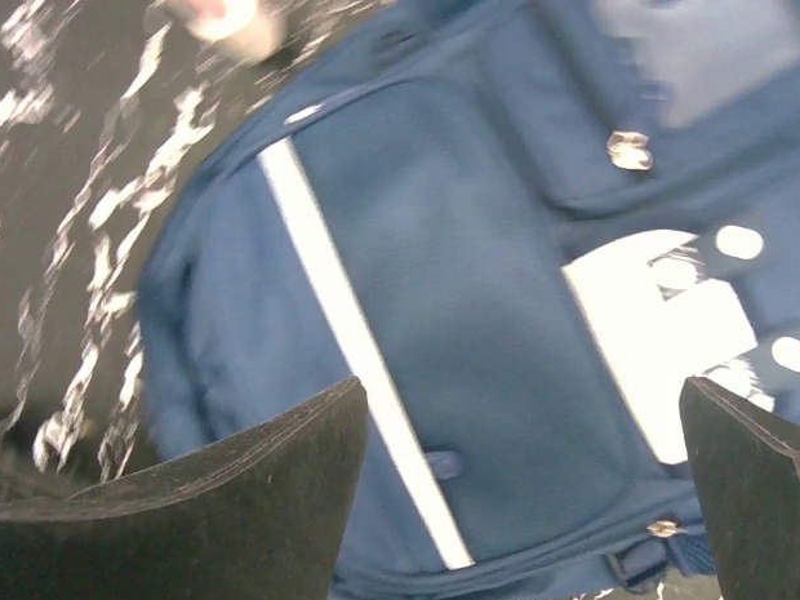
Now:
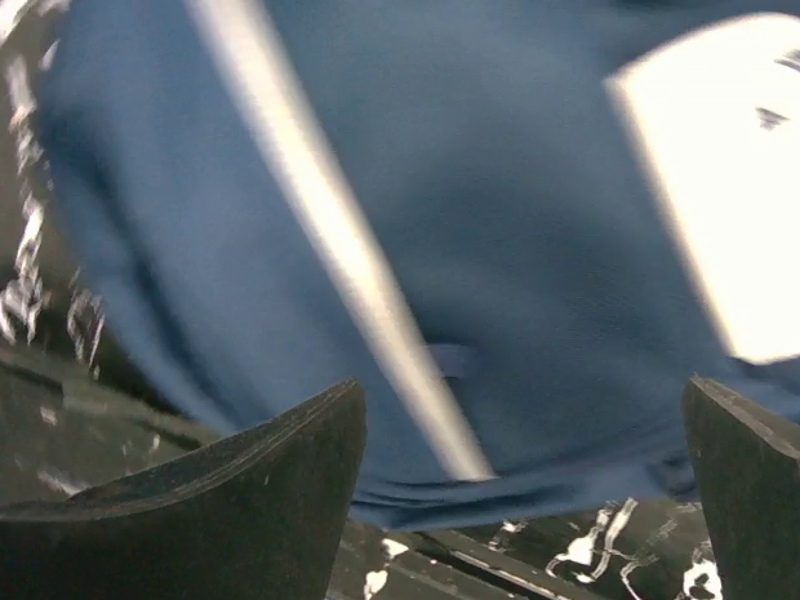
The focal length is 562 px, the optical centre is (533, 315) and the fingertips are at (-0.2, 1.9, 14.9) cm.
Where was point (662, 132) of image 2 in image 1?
[596, 301]
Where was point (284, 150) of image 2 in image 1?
[325, 307]
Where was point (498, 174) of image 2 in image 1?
[484, 328]
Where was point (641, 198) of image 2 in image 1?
[583, 344]
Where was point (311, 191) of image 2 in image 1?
[343, 336]
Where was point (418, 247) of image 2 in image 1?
[421, 378]
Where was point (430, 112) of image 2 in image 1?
[438, 286]
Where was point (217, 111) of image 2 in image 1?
[278, 282]
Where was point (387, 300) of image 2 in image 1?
[395, 415]
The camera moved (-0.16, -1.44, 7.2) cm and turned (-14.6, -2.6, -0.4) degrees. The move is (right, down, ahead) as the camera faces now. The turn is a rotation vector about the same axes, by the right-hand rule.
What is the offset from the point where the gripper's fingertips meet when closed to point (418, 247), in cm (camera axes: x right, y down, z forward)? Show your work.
Same point in image 1: (421, 378)
Lens distortion: small
With the camera's turn undone = (421, 378) rotated by (14.6, 2.6, 0.4) degrees = (447, 233)
Parallax in x = 447 - 418 = 29 px
Pixels from centre = 447 - 533 = -86 px
Depth = (focal length * move right - pixels from centre * move ahead) / parallax = (562 * (-0.16) - (-86) * 7.2) / 29 = (-89.92 - (-619.2)) / 29 = 529.28 / 29 = 18.3 cm
Right of the camera = (x - centre x) * depth / focal length = (418 - 533) * 18.3 / 562 = -3.7 cm
Down from the camera = (y - centre y) * depth / focal length = (247 - 315) * 18.3 / 562 = -2.2 cm
From the fingertips = (right, down, depth) - fingertips = (-3.7, -2.2, 18.3) - (-0.2, 1.9, 14.9) = (-3.5, -4.1, 3.4) cm
Between the fingers? no
